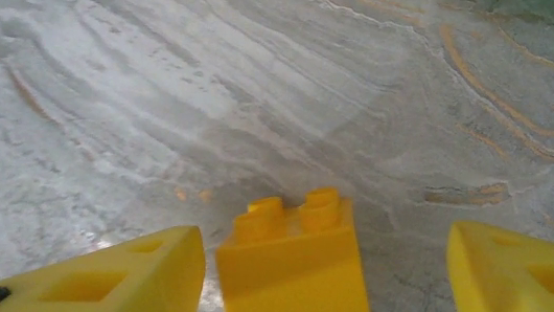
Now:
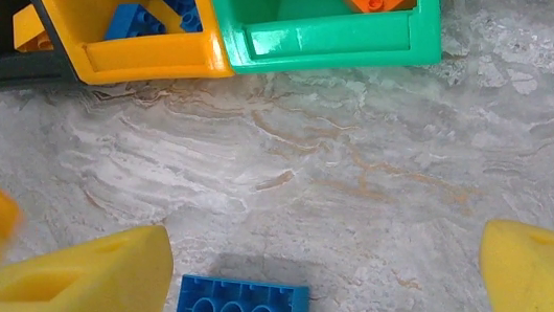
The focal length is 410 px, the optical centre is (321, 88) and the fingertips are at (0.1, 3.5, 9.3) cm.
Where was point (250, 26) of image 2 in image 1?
out of view
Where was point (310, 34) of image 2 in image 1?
out of view
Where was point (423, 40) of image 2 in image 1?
out of view
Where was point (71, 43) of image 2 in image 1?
out of view
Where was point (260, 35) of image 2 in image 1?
out of view
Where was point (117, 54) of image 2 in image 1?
out of view
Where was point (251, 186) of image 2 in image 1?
[414, 189]
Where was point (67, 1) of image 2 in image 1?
out of view
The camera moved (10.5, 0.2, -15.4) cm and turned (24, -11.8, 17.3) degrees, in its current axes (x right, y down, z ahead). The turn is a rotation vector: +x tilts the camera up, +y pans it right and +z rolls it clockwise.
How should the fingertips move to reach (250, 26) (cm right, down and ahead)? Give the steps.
In image 1: out of view, so can't triangulate
Depth ~ 23.0 cm
Right of the camera = (x - centre x) * depth / focal length = (250 - 321) * 23.0 / 410 = -4.0 cm
Down from the camera = (y - centre y) * depth / focal length = (26 - 88) * 23.0 / 410 = -3.5 cm
Offset = (right, down, depth) - fingertips = (-4.0, -3.5, 23.0) - (0.1, 3.5, 9.3) = (-4.1, -7.0, 13.7) cm
Between the fingers? no
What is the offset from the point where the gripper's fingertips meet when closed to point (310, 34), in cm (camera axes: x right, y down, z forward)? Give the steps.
In image 1: out of view, so can't triangulate
Depth ~ 22.2 cm
Right of the camera = (x - centre x) * depth / focal length = (310 - 321) * 22.2 / 410 = -0.6 cm
Down from the camera = (y - centre y) * depth / focal length = (34 - 88) * 22.2 / 410 = -2.9 cm
Offset = (right, down, depth) - fingertips = (-0.6, -2.9, 22.2) - (0.1, 3.5, 9.3) = (-0.7, -6.4, 12.9) cm
Between the fingers? no
